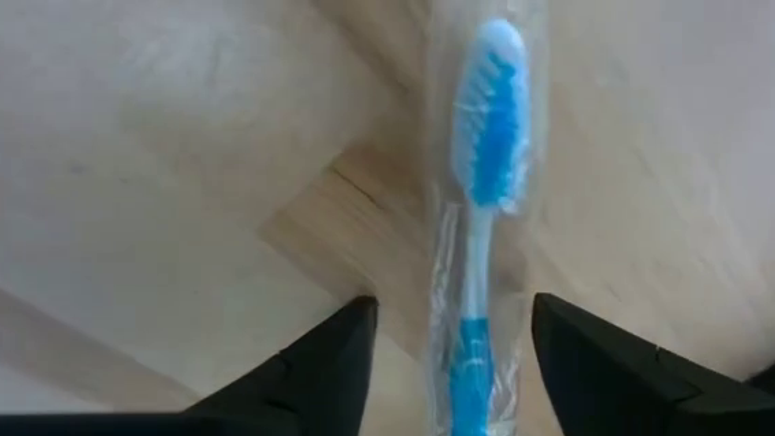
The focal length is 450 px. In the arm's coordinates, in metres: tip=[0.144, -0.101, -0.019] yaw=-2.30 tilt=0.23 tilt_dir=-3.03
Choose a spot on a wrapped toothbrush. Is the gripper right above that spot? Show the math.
Wrapped toothbrush: pixel (477, 260)
Spot straight below the gripper: (460, 317)
Gap right in the image ≈ 0.001 m
Gap up in the image ≈ 0.020 m
Image right, in the arm's axes = (cos(yaw), sin(yaw)) = (cos(-2.30), sin(-2.30)) = (-0.666, -0.746)
Image up, in the arm's axes = (-sin(yaw), cos(yaw)) = (0.746, -0.666)
Move = gap right * image right + gap up * image up = 0.001 * (-0.666, -0.746) + 0.020 * (0.746, -0.666) = (0.014, -0.014) m
New position = tip + move = (0.144, -0.101) + (0.014, -0.014) = (0.158, -0.115) m
Length of the move = sqrt(0.014^2 + (-0.014)^2) = 0.01980 m
Lined up (within 0.02 m)? 0.01980 < 0.02, so yes
